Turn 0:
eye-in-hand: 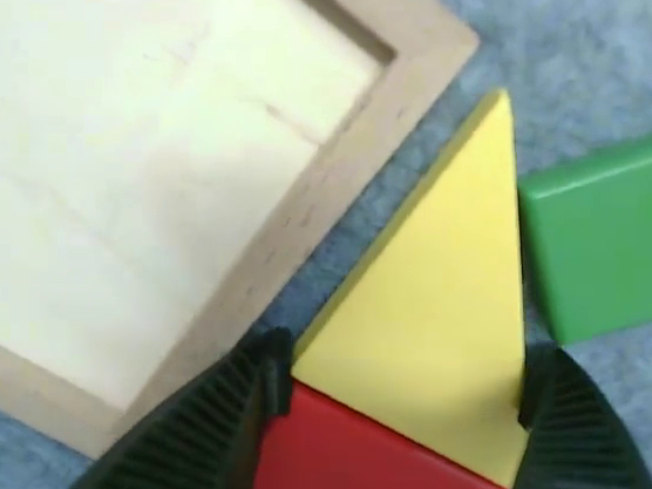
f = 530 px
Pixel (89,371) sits 12.2 cm from the camera.
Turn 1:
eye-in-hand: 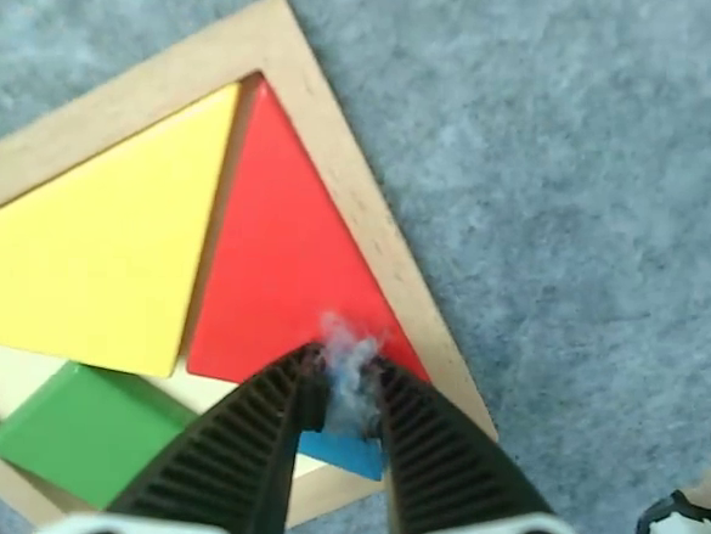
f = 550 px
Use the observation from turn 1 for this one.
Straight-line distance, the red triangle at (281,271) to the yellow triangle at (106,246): 3.5 cm.
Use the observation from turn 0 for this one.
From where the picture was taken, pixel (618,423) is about 8.9 cm away.
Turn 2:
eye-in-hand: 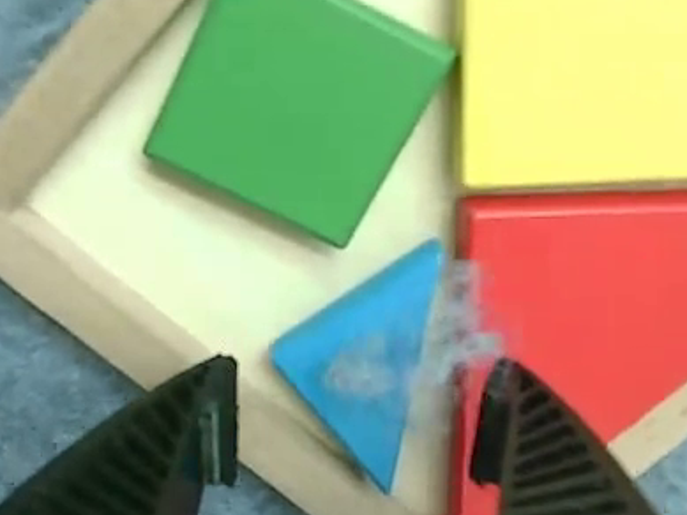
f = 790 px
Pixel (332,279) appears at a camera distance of 13.7 cm.
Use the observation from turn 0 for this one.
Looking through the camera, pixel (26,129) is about 10.1 cm away.
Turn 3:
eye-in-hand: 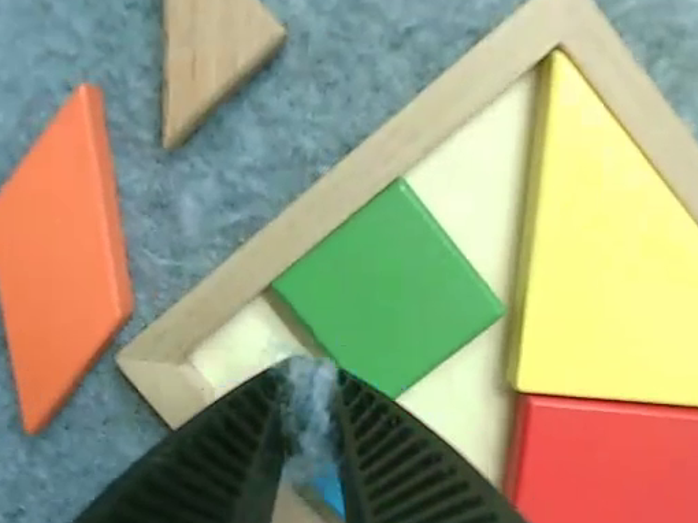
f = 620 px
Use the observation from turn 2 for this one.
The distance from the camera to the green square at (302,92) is 11.7 cm.
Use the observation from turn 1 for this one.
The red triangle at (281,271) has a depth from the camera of 12.0 cm.
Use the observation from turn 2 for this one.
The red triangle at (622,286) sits 13.2 cm from the camera.
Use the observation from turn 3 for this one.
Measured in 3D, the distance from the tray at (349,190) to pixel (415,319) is 3.0 cm.
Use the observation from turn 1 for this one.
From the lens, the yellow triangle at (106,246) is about 11.2 cm away.
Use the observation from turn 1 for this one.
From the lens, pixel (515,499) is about 8.4 cm away.
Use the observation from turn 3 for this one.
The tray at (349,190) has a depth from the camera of 12.8 cm.
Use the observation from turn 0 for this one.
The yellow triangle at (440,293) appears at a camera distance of 10.4 cm.
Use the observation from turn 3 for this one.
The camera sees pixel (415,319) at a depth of 12.9 cm.
